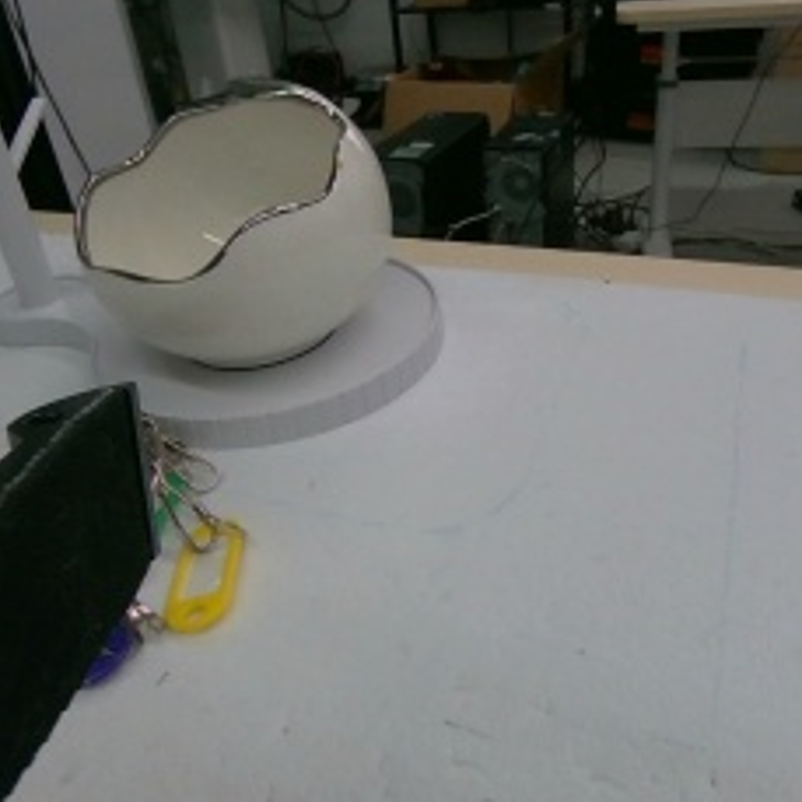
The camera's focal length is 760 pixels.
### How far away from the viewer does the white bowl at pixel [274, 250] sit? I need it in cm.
28.3 cm from the camera.

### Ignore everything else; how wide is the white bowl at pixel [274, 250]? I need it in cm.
That'd be about 12.1 cm.

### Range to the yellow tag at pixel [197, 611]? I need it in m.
0.236 m or so.

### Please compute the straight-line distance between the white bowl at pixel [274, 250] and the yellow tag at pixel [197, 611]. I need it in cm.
approx 13.0 cm

